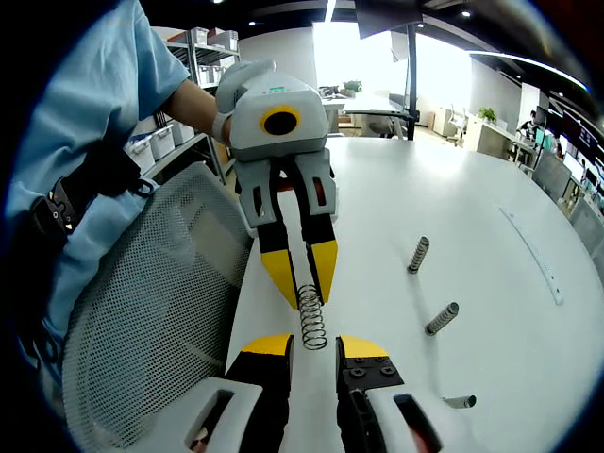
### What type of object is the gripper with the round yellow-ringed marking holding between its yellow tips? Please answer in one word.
Spring

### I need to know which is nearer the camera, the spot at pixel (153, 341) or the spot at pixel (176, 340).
It's the spot at pixel (153, 341).

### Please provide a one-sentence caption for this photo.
Two handheld grippers with yellow tips are positioned over a white table in a bright office, with several small metal parts nearby.

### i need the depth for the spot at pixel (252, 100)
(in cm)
Roughly 10.0 cm.

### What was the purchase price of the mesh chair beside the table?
The price of the chair cannot be determined from the photo.

